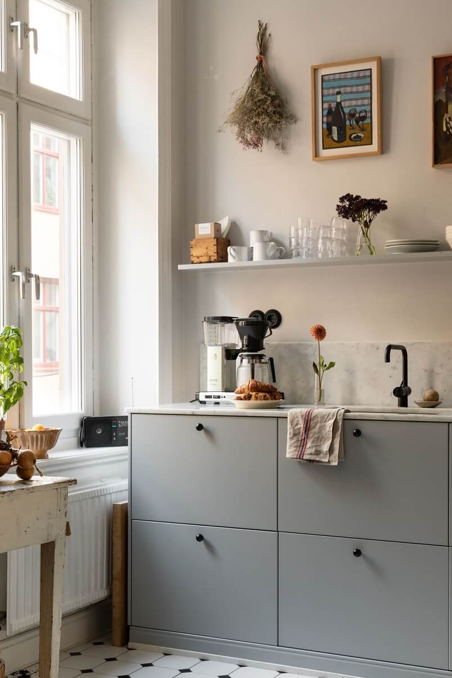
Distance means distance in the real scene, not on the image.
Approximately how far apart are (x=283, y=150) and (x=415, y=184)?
63 centimetres

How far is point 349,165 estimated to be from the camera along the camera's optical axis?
13.0 ft

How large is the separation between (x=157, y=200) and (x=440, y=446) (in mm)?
1751

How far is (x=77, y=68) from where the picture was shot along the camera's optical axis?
4.28 meters

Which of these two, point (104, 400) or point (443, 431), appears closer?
point (443, 431)

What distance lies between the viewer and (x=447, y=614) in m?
3.18

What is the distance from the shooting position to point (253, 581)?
3508 millimetres

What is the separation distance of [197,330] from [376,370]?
0.90 meters

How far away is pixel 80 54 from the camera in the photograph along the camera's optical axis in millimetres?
4290

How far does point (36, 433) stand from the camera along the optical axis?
140 inches

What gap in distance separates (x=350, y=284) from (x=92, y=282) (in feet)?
3.96

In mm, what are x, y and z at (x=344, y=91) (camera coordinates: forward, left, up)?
(3955, -499, 1047)

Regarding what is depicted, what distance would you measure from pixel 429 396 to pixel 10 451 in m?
1.69

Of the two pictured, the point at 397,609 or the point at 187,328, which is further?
the point at 187,328

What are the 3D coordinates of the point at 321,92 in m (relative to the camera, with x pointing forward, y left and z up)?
(4.01, -0.41, 1.05)

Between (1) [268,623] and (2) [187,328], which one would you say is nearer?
(1) [268,623]

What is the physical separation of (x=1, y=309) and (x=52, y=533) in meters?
1.28

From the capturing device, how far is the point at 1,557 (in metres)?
3.27

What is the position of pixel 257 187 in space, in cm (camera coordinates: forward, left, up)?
(417, -14, 68)

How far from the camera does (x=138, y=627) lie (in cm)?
372

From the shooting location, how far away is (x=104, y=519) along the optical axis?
3.85 metres
